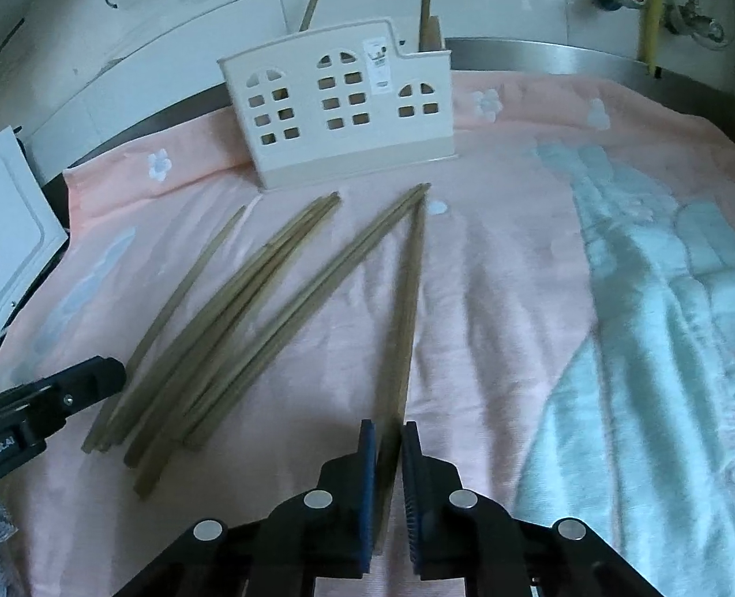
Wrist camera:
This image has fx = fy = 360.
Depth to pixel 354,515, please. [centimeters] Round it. 7
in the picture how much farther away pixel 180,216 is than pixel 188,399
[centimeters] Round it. 18
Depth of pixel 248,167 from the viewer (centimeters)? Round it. 39
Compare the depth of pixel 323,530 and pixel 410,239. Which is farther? pixel 410,239
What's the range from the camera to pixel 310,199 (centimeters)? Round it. 29
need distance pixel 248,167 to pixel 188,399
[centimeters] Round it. 32
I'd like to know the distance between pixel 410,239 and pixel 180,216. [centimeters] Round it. 26
